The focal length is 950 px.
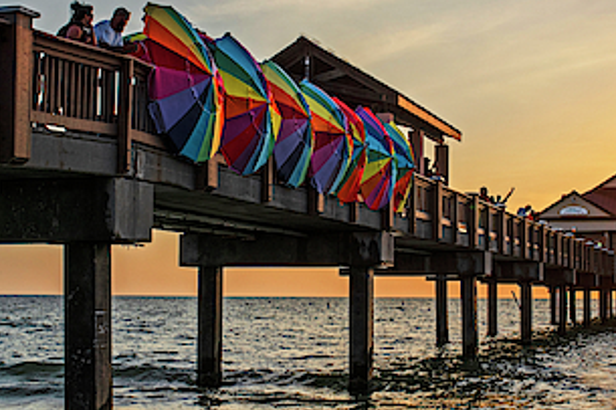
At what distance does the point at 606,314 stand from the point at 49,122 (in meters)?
63.5

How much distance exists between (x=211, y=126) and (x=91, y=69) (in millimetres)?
1924

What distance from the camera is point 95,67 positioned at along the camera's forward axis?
1076 cm

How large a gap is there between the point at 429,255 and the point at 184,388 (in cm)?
960

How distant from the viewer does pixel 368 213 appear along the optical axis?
1957 cm

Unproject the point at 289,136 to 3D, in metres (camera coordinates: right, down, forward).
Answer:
(-0.28, -1.08, 14.90)

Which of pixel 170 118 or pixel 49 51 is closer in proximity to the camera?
pixel 49 51

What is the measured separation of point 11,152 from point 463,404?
1315 cm

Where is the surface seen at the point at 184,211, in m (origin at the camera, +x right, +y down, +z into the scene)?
(-2.05, 0.10, 15.95)

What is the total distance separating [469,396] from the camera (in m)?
21.5

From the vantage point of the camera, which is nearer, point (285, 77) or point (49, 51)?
point (49, 51)

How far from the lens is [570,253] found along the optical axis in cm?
4264

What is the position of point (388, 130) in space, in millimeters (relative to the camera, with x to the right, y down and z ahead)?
(1652, -1523, 19270)

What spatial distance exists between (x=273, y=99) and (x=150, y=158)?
279cm

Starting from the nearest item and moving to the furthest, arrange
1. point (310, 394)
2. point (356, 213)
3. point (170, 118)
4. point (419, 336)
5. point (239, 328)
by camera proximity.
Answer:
1. point (170, 118)
2. point (356, 213)
3. point (310, 394)
4. point (419, 336)
5. point (239, 328)

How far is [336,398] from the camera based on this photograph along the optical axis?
21780 mm

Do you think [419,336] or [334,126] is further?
[419,336]

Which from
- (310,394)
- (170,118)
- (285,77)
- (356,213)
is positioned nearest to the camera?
(170,118)

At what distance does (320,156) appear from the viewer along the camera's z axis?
1607cm

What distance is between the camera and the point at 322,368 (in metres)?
32.9

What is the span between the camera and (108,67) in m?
10.9

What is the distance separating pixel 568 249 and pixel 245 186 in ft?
102

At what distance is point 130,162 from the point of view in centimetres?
1110
